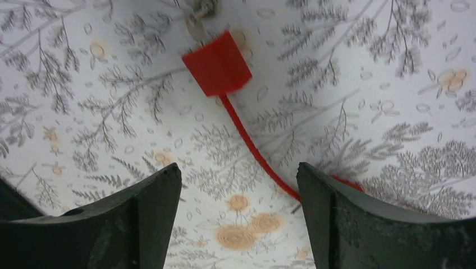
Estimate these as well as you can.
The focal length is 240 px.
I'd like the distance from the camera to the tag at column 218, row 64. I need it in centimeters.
13.9 cm
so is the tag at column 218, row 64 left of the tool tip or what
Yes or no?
yes
